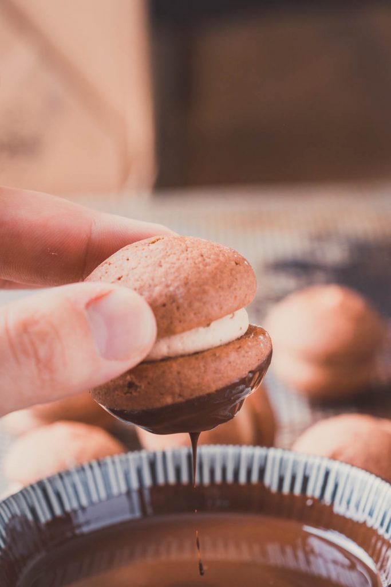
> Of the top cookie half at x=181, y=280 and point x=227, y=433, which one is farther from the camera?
point x=227, y=433
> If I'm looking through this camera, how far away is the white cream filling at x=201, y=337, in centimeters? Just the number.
24.2
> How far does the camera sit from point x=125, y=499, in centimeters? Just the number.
29.5
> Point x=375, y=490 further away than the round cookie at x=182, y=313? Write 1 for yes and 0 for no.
1
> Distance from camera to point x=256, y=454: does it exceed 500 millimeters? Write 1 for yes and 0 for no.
0
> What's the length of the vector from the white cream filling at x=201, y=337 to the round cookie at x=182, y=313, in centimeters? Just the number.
0.9
